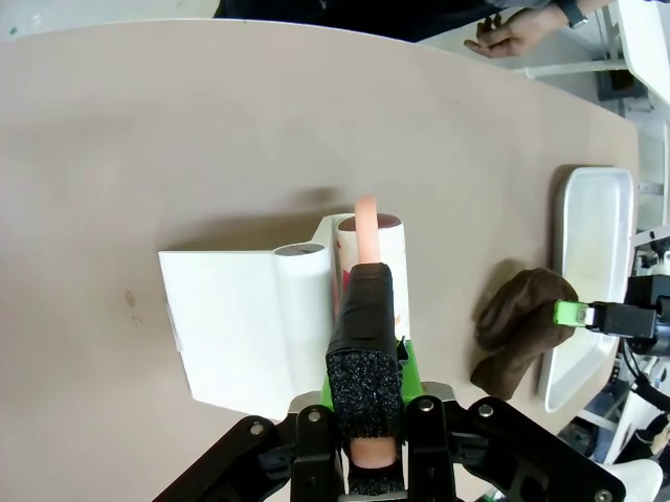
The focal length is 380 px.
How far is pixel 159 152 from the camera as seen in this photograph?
19.6cm

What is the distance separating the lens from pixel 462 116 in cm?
31.0

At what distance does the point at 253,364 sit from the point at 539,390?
462 mm

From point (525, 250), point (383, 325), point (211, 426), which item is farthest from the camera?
point (525, 250)

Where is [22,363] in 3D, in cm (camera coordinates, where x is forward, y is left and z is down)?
(17.1, 20.0, 5.8)

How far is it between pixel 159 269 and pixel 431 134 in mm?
233

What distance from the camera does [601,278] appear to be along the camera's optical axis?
0.555 metres

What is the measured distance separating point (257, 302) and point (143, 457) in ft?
0.526

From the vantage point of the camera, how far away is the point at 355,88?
0.251 metres

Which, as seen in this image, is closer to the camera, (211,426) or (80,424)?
(80,424)

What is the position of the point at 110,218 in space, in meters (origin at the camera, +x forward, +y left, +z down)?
(0.189, 0.134, -0.031)

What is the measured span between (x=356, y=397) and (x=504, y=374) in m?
0.308

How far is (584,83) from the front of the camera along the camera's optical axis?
215.7 centimetres

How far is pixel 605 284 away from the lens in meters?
0.573

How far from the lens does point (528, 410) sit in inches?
19.64

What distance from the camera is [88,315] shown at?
192mm

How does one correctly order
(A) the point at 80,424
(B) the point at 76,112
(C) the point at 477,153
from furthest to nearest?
(C) the point at 477,153 > (A) the point at 80,424 > (B) the point at 76,112

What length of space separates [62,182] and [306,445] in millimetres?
193

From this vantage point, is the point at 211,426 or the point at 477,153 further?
the point at 477,153

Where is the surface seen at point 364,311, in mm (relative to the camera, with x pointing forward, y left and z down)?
(132, -8, 14)

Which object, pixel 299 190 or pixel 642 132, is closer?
pixel 299 190

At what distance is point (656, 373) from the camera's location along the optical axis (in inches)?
67.96

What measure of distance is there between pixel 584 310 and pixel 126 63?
0.408m
